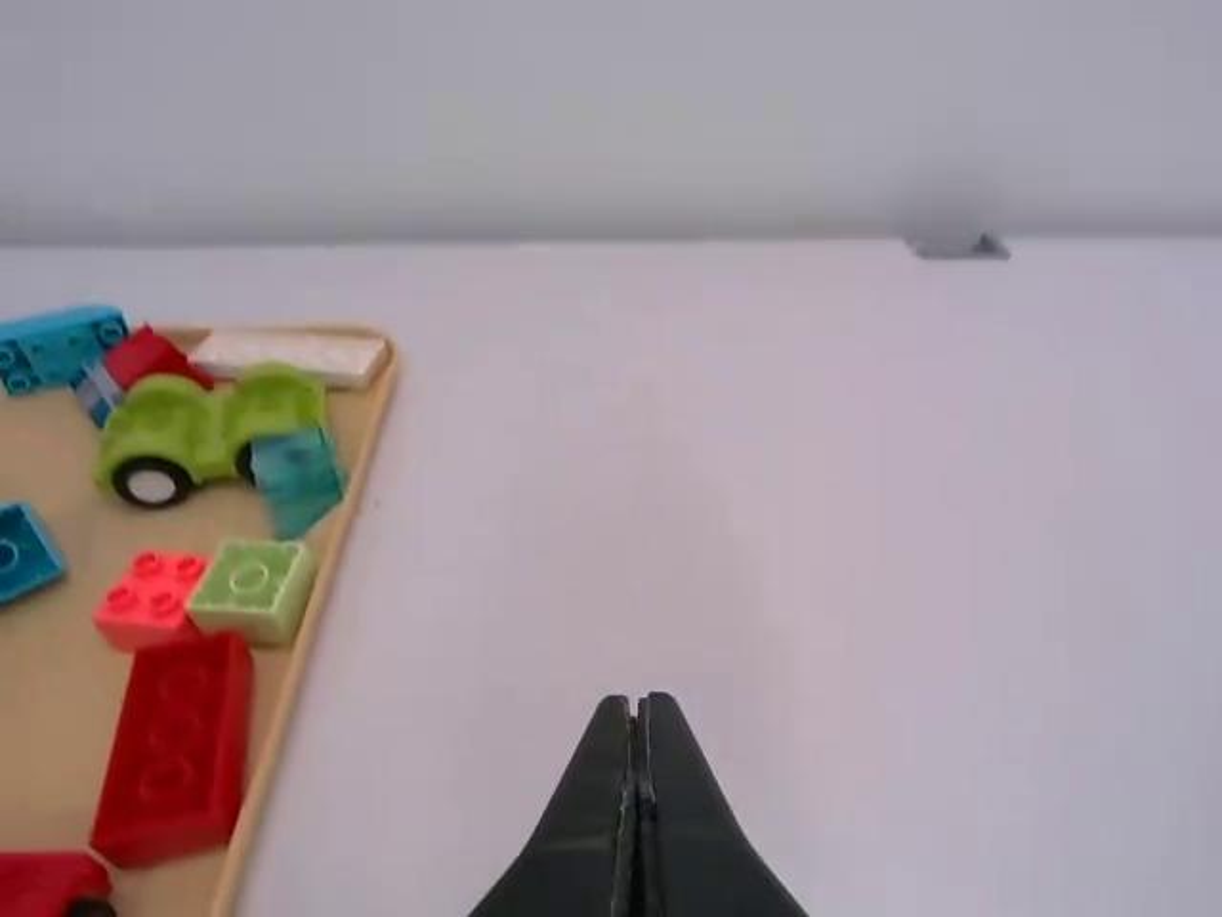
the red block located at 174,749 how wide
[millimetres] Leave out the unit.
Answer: 38
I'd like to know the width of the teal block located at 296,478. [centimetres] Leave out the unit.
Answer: 3.3
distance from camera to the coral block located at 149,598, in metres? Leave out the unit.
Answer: 0.263
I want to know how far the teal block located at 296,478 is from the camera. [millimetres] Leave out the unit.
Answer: 310
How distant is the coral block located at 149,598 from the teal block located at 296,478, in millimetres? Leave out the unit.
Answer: 71
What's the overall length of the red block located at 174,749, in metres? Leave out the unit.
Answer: 0.067
